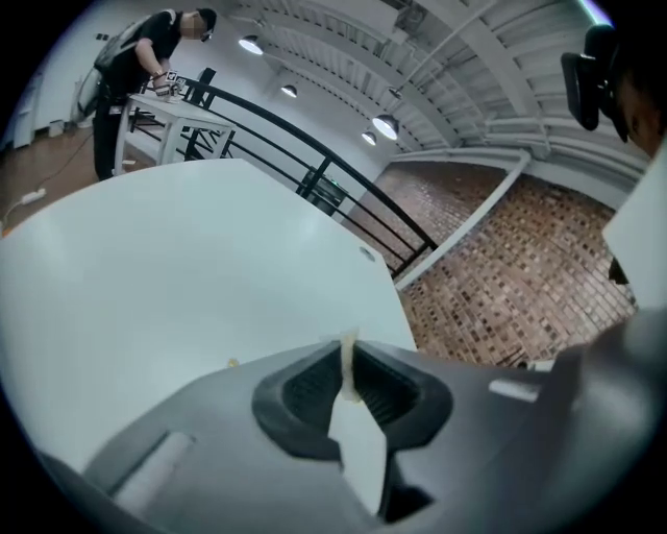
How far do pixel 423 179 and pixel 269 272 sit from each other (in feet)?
11.734

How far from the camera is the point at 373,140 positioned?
3746 millimetres

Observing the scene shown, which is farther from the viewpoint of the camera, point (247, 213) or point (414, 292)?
point (414, 292)

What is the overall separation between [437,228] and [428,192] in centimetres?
99.1

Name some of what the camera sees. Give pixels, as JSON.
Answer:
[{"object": "black railing", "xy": [312, 168]}, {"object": "person", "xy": [137, 63]}, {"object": "thin pale tissue", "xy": [347, 365]}]

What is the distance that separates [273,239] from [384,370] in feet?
0.796

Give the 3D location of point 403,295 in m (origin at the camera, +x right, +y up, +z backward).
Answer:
(0.809, -0.389, -1.847)

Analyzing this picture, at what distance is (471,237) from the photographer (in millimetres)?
1379

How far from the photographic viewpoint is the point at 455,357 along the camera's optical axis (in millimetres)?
1011

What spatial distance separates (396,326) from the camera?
0.977ft

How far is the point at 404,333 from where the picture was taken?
299 mm

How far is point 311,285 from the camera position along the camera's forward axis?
0.771 ft

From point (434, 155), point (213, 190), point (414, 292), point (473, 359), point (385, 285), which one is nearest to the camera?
point (213, 190)

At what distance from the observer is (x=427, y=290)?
1.601 m

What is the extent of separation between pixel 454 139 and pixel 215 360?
12.705 ft

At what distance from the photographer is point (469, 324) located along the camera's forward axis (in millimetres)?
1048

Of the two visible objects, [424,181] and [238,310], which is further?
[424,181]

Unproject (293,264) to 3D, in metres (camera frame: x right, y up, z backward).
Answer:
(-0.071, 0.000, -0.241)
